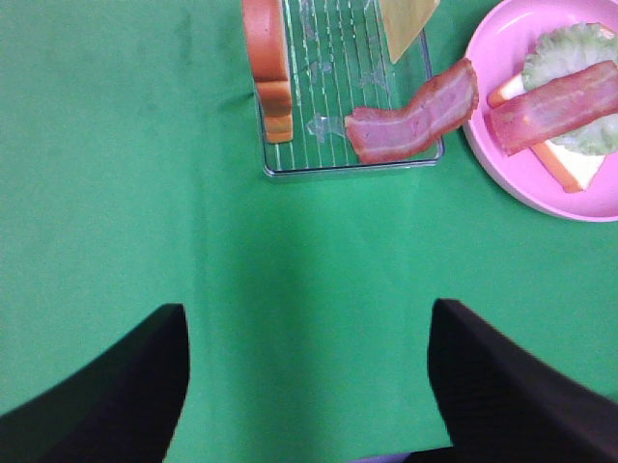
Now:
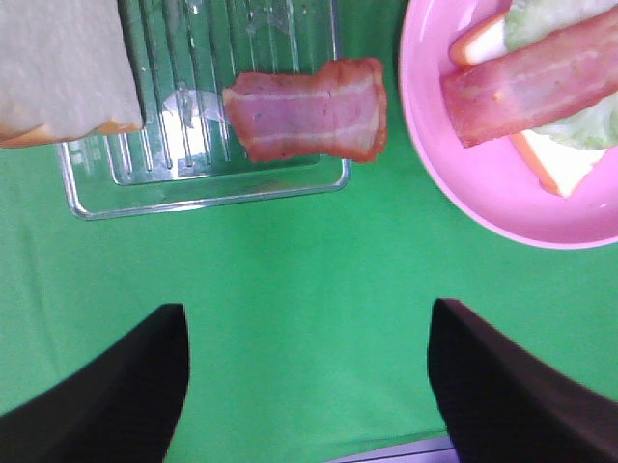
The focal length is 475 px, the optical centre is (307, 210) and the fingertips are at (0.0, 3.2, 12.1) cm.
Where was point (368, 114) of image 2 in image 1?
[462, 94]
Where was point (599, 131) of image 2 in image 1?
[596, 142]
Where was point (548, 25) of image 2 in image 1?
[549, 77]
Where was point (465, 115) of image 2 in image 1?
[506, 132]
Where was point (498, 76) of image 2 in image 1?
[524, 105]
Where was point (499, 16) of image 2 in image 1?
[517, 74]
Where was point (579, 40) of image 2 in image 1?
[571, 85]
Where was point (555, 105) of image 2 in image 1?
[564, 123]
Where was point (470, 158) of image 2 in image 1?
[511, 165]
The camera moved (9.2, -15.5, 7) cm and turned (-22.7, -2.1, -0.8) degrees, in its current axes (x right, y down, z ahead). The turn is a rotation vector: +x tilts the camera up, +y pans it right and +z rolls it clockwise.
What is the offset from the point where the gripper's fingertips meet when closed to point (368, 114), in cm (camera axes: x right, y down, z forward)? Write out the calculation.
Same point in image 1: (462, 94)
Lens distortion: small
Corrected for the turn = (462, 94) rotated by (22.7, 2.1, 0.8) degrees = (520, -141)
Parallax in y = -141 - 114 = -255 px
Pixels from centre = -141 - 210 = -351 px
Depth = (focal length × move down - pixels from centre × move ahead) / parallax = (475 × (-15.5) - (-351) × 7) / (-255) = (-7362.5 - (-2457)) / (-255) = -4905.5 / (-255) = 19.2 cm
Right of the camera = (x - centre x) × depth / focal length = (368 - 307) × 19.2 / 475 = 2.5 cm
Down from the camera = (y - centre y) × depth / focal length = (114 - 210) × 19.2 / 475 = -3.9 cm
Offset = (right, down, depth) - fingertips = (2.5, -3.9, 19.2) - (0.0, 3.2, 12.1) = (2.5, -7.1, 7.1) cm
Between the fingers? no
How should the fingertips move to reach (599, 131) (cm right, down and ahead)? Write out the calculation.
Same point in image 1: (596, 142)
Lens distortion: small
Corrected for the turn = (596, 142) rotated by (22.7, 2.1, 0.8) degrees = (670, -73)
Parallax in y = -73 - 131 = -204 px
Pixels from centre = -73 - 210 = -283 px
Depth = (focal length × move down - pixels from centre × move ahead) / parallax = (475 × (-15.5) - (-283) × 7) / (-204) = (-7362.5 - (-1981)) / (-204) = -5381.5 / (-204) = 26.4 cm
Right of the camera ≈ 16.0 cm
Down from the camera ≈ -4.3 cm
Offset = (right, down, depth) - fingertips = (16.0, -4.3, 26.4) - (0.0, 3.2, 12.1) = (16.0, -7.5, 14.3) cm
Between the fingers? no
